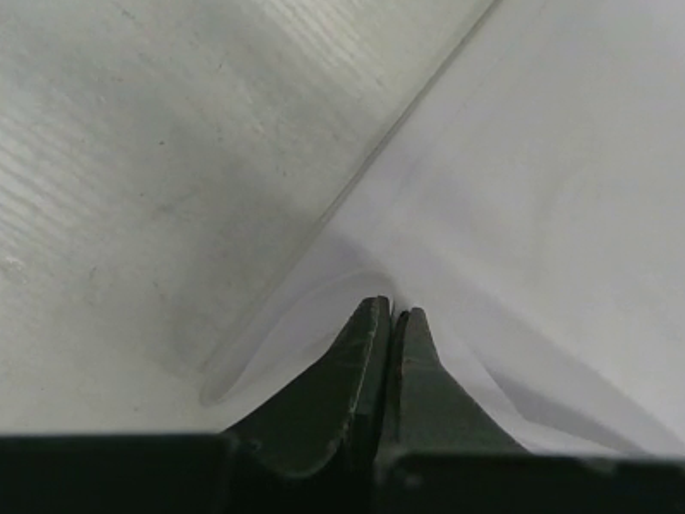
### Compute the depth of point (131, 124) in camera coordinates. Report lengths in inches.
7.1 in

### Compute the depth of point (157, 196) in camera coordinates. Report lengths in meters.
0.188 m

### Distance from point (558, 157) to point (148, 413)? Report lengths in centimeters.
14.8 cm

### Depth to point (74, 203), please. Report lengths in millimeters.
184 mm

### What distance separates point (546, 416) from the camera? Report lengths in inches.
9.5 in

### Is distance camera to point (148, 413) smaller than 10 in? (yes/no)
yes

